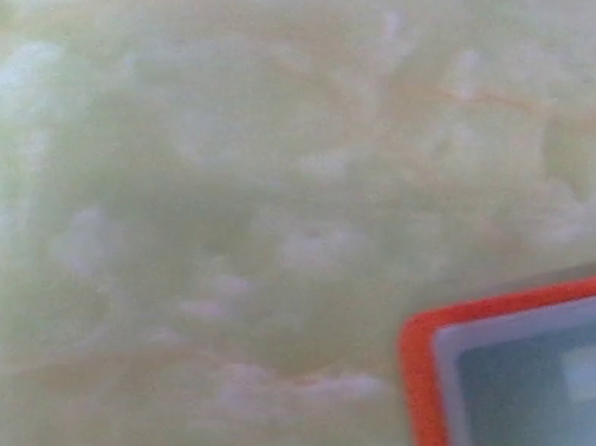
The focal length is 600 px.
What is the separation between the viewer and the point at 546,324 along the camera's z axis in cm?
12.9

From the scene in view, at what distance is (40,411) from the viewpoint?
12.4 cm

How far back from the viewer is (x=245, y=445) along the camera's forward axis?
12.5 centimetres

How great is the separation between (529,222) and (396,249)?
3.2 cm

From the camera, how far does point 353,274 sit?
0.430ft

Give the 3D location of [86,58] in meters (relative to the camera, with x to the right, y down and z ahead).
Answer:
(-0.046, -0.036, 0.136)

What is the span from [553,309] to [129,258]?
9.4cm

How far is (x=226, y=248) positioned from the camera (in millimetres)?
131

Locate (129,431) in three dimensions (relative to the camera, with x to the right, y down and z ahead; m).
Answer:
(-0.035, 0.044, 0.124)

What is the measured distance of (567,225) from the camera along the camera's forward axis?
0.443ft

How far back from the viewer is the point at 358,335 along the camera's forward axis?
0.129 metres

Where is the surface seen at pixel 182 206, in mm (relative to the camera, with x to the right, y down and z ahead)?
(-25, -3, 132)

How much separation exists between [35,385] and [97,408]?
0.044ft

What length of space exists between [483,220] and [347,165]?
0.109 feet

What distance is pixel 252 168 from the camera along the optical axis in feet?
0.439

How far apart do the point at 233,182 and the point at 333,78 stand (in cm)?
3.3

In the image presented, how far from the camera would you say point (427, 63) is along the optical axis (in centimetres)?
14.0

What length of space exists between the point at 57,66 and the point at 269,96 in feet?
0.152
